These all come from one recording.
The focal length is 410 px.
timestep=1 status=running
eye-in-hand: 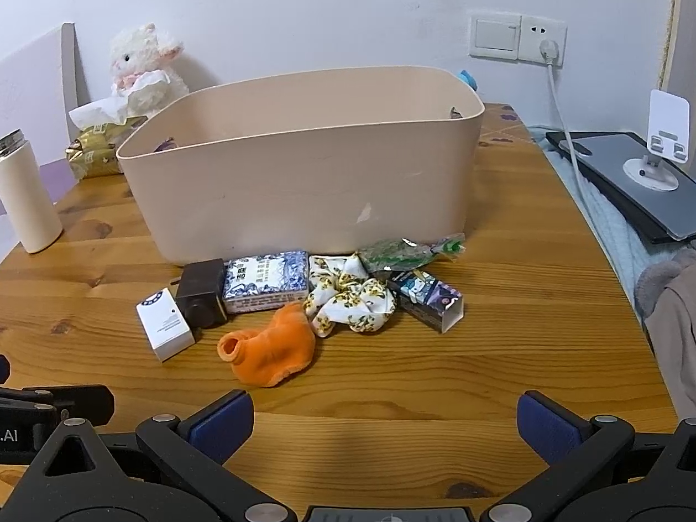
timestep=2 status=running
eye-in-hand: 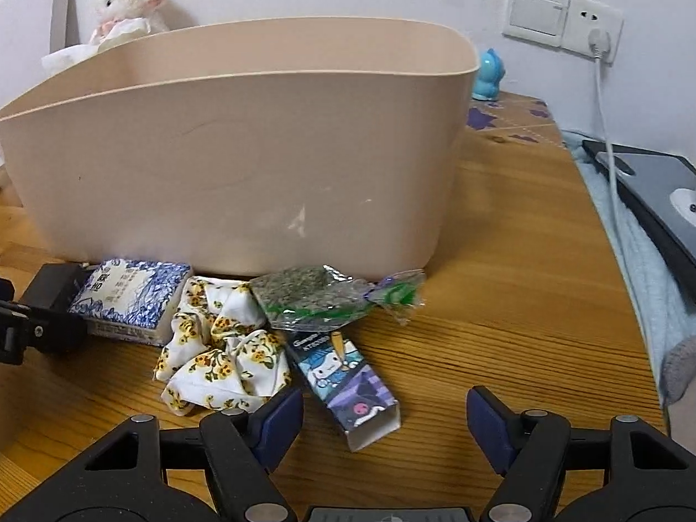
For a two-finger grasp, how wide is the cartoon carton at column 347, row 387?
About 25 mm
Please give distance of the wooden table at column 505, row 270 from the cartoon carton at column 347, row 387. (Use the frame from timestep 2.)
About 135 mm
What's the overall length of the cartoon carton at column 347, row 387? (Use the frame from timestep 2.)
About 52 mm
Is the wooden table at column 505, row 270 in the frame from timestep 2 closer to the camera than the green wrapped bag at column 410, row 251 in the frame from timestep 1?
Yes
